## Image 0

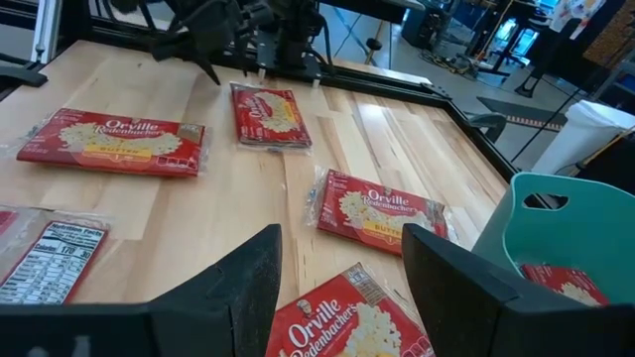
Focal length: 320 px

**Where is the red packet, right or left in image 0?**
right

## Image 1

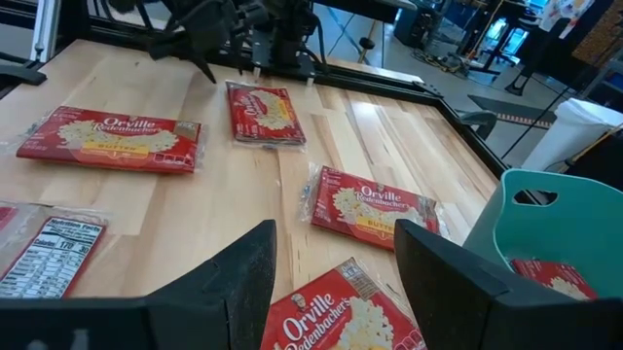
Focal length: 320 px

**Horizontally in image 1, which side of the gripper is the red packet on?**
right

